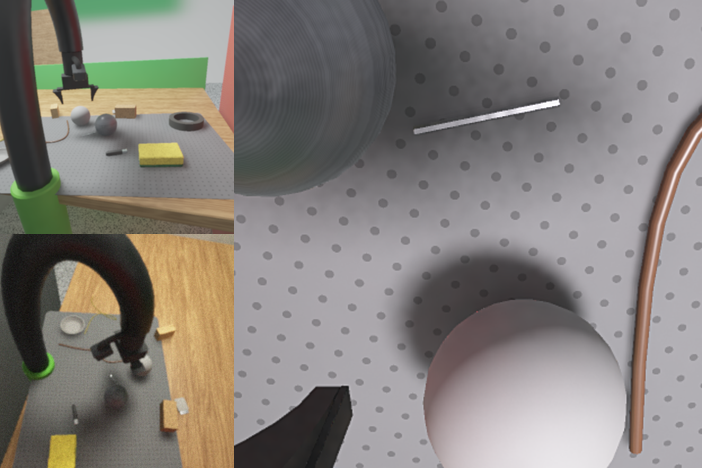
(1) From this vantage point, how far off is the point at (643, 444)? Answer in a sentence.
Solution: Measured from the camera, the point at (643, 444) is 23.9 centimeters away.
(2) From this vantage point, how far off is the ball at (524, 400)? Answer in a sentence.
Solution: Measured from the camera, the ball at (524, 400) is 15.7 centimeters away.
(3) From this vantage point, how far off is the point at (614, 388)? Answer in a sentence.
Solution: Measured from the camera, the point at (614, 388) is 16.9 centimeters away.
(4) From this vantage point, how far off is the point at (570, 285)? Answer in a sentence.
Solution: Measured from the camera, the point at (570, 285) is 20.8 centimeters away.
(5) From this vantage point, how far off is the point at (483, 60)? Answer in a sentence.
Solution: Measured from the camera, the point at (483, 60) is 17.6 centimeters away.
(6) From this vantage point, how far off is the point at (481, 170)? Answer in a sentence.
Solution: Measured from the camera, the point at (481, 170) is 19.1 centimeters away.
(7) Say which is nearer to the lens: the point at (671, 245) or the point at (238, 62). Answer in a sentence.
Solution: The nearer to the camera, of the point at (671, 245) and the point at (238, 62), is the point at (238, 62).
